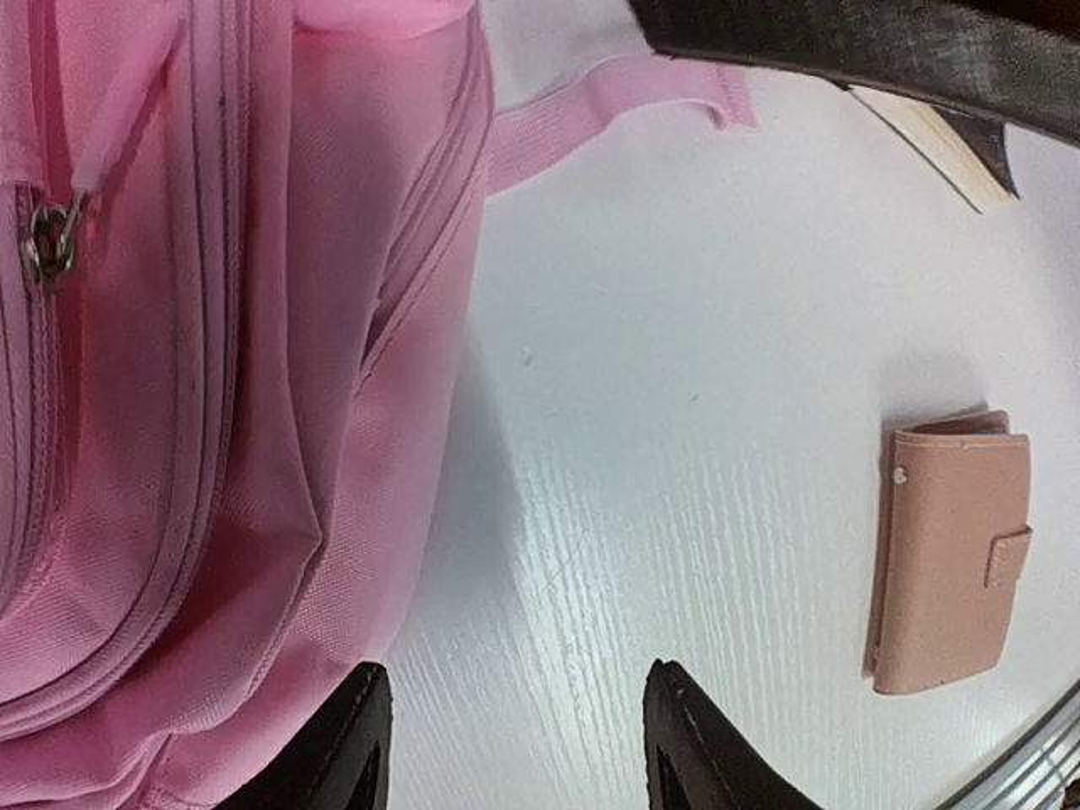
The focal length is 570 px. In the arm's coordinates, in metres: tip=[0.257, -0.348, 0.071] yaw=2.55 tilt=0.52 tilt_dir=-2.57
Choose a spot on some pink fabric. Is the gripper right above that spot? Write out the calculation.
Pink fabric: pixel (537, 134)
Spot straight below the gripper: (475, 576)
Offset right in the image ≈ 0.018 m
Offset up in the image ≈ 0.134 m
Image right, in the arm's axes = (cos(yaw), sin(yaw)) = (cos(2.55), sin(2.55)) = (-0.830, 0.558)
Image up, in the arm's axes = (-sin(yaw), cos(yaw)) = (-0.558, -0.830)
Move = offset right × image right + offset up × image up = 0.018 × (-0.830, 0.558) + 0.134 × (-0.558, -0.830) = (-0.090, -0.101) m
New position = tip + move = (0.257, -0.348) + (-0.090, -0.101) = (0.167, -0.449) m
Distance to move = √((-0.090)² + (-0.101)²) = 0.135 m
Lined up (within 0.02 m)? 0.135 ≥ 0.02, so no
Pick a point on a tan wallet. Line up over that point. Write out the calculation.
Tan wallet: pixel (957, 535)
Spot straight below the gripper: (475, 576)
Offset right in the image ≈ 0.177 m
Offset up in the image ≈ -0.002 m
Image right, in the arm's axes = (cos(yaw), sin(yaw)) = (cos(2.55), sin(2.55)) = (-0.830, 0.558)
Image up, in the arm's axes = (-sin(yaw), cos(yaw)) = (-0.558, -0.830)
Move = offset right × image right + offset up × image up = 0.177 × (-0.830, 0.558) + (-0.002) × (-0.558, -0.830) = (-0.146, 0.100) m
New position = tip + move = (0.257, -0.348) + (-0.146, 0.100) = (0.111, -0.248) m
Distance to move = √((-0.146)² + 0.100²) = 0.177 m
Lined up already (within 0.02 m)? 0.177 ≥ 0.02, so no
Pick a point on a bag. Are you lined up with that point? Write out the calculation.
Bag: pixel (245, 184)
Spot straight below the gripper: (475, 576)
Offset right in the image ≈ -0.059 m
Offset up in the image ≈ 0.101 m
Image right, in the arm's axes = (cos(yaw), sin(yaw)) = (cos(2.55), sin(2.55)) = (-0.830, 0.558)
Image up, in the arm's axes = (-sin(yaw), cos(yaw)) = (-0.558, -0.830)
Move = offset right × image right + offset up × image up = -0.059 × (-0.830, 0.558) + 0.101 × (-0.558, -0.830) = (-0.007, -0.117) m
New position = tip + move = (0.257, -0.348) + (-0.007, -0.117) = (0.250, -0.465) m
Distance to move = √((-0.007)² + (-0.117)²) = 0.117 m
Lined up (within 0.02 m)? 0.117 ≥ 0.02, so no
